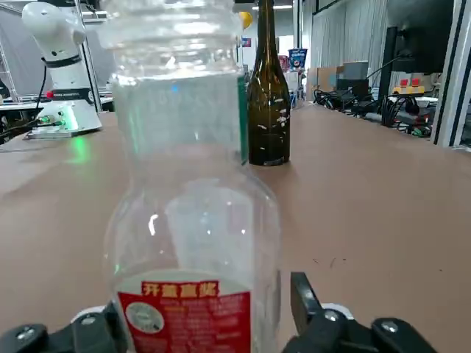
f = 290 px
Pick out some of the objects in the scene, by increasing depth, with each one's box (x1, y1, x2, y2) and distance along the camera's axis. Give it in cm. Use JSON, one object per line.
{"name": "brown glass bottle", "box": [248, 0, 291, 166], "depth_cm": 51.4}
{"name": "black monitor", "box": [387, 0, 454, 73], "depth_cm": 108.0}
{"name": "blue snack bag", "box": [288, 49, 308, 69], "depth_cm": 135.3}
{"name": "gray box", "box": [343, 61, 369, 79], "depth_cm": 143.3}

